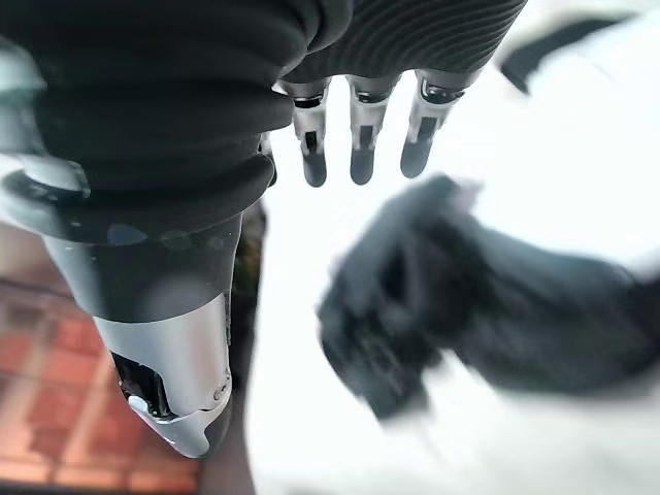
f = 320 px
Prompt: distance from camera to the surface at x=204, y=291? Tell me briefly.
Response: 7.5 cm from the camera.

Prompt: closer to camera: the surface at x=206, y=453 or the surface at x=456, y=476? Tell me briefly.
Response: That's the surface at x=206, y=453.

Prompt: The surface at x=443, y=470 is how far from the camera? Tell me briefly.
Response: Close to 37.7 cm.

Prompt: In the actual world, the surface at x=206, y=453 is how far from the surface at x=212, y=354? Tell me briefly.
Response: Approximately 5.5 cm.

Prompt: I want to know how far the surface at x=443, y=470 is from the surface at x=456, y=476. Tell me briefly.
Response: Around 1.5 cm.

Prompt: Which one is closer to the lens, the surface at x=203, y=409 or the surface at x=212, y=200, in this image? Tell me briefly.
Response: The surface at x=212, y=200 is closer to the camera.

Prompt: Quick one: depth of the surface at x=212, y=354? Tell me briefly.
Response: About 8.8 cm.

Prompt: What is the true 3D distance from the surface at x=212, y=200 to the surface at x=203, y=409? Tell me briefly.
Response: Estimated: 6.8 cm.

